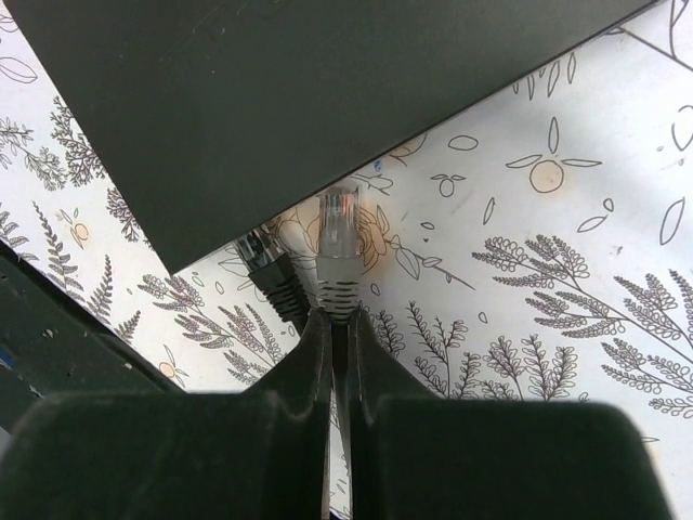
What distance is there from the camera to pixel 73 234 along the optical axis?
0.620ft

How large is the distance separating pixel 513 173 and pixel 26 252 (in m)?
0.219

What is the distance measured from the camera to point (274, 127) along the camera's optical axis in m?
0.115

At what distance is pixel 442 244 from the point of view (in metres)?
0.137

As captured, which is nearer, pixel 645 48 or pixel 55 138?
pixel 645 48

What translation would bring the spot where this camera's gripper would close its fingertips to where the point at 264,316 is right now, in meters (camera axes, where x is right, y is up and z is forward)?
(-0.031, -0.002, 0.021)

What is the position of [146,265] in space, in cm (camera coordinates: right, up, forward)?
(-8.6, 0.0, 18.1)

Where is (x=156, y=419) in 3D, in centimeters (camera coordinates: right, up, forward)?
(-1.5, -1.2, 3.3)

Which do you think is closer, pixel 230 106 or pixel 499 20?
pixel 499 20

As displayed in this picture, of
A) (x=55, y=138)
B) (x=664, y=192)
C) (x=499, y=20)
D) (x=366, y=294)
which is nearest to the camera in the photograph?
(x=499, y=20)

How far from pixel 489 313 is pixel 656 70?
7.9cm

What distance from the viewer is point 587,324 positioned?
13.1 centimetres

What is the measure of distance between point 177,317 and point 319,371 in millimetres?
117

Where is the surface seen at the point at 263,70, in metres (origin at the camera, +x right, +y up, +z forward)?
(-0.022, 0.050, 0.110)

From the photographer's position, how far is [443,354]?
0.150m

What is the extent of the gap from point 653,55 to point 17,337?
0.305 meters

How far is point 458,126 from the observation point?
0.124 meters

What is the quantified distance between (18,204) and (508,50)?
21.4 centimetres

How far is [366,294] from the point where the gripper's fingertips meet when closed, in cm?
1.2

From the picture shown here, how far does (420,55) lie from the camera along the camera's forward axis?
3.90 inches

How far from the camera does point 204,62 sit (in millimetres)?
114

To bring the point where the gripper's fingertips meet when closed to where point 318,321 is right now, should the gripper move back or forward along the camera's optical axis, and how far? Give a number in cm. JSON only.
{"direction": "back", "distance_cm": 2.1}

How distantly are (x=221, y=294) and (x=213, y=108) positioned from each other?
0.080 m

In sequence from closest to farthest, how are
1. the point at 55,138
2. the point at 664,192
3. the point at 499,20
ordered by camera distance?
the point at 499,20
the point at 664,192
the point at 55,138

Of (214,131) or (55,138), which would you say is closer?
(214,131)

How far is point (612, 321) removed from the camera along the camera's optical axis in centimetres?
12.8

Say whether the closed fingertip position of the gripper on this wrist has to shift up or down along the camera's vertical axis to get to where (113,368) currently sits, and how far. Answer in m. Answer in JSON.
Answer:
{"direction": "down", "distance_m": 0.034}
